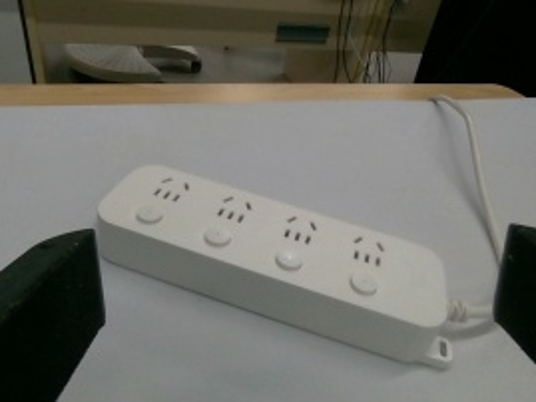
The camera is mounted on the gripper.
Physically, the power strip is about twenty centimetres in length.
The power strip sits twenty-three centimetres from the camera.
